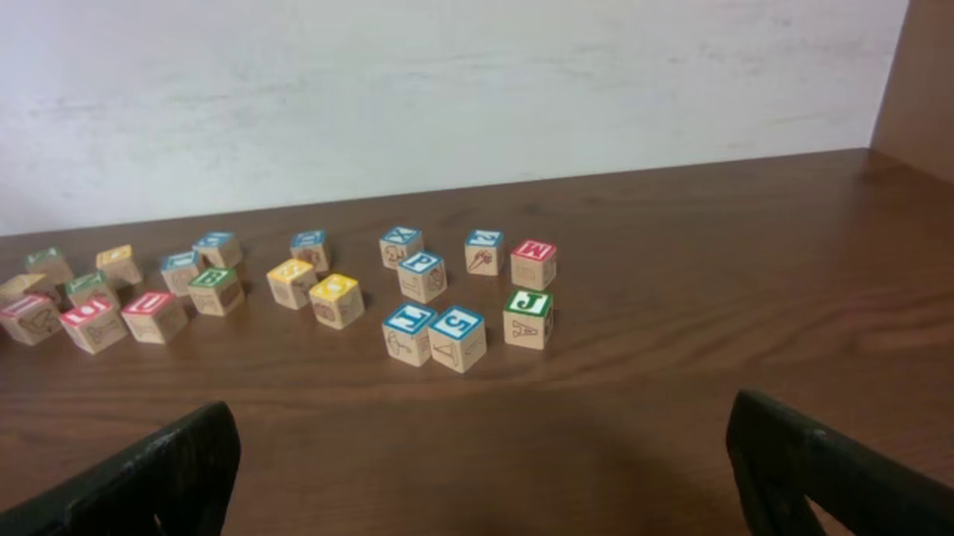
Prompt: Is the red-lettered wooden cube at 154,314 inside a full-height crop that spans from the image's left edge to the gripper?
Response: Yes.

Prompt: In the camera's image, would moving the red-lettered wooden cube at 154,314 straight to the right head it toward the yellow-topped cube at 336,298?
Response: Yes.

Prompt: With left and right reversed by mistake, which of the yellow-topped cube at 336,298 or the green block at 528,302 would be picked as 'the one on the left'?
Response: The green block.

